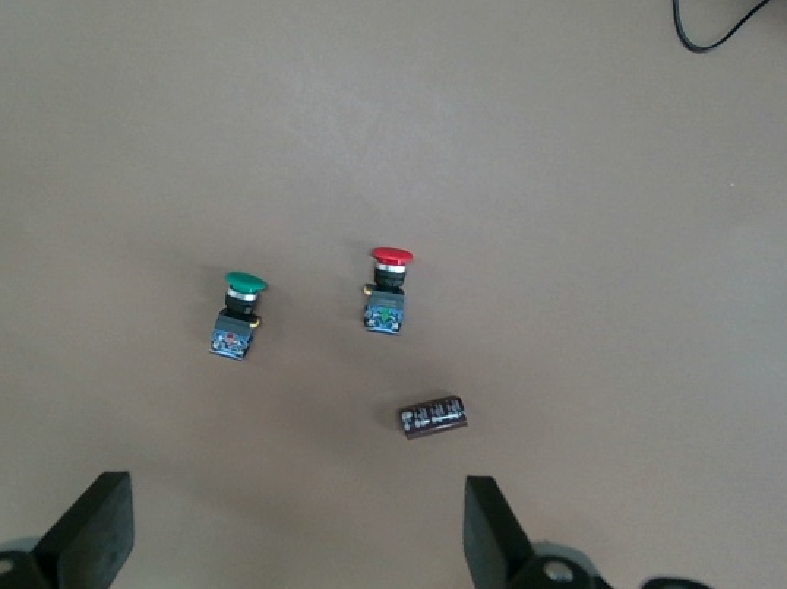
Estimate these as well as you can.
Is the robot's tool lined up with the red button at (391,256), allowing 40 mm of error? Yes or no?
no
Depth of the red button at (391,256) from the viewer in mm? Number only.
523
